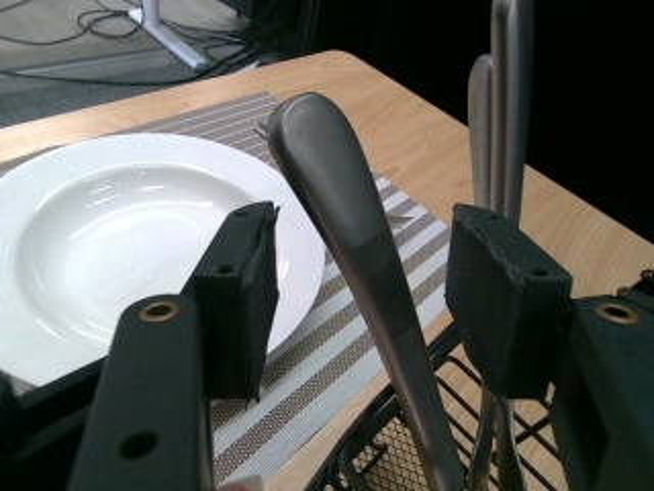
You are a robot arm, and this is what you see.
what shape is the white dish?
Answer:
it's round, with a wide rim.
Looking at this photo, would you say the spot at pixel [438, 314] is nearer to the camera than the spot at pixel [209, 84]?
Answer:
yes
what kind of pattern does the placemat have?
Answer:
it has stripes running across it.
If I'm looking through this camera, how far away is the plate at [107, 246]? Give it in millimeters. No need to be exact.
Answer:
297
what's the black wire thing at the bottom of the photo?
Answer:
a wire basket
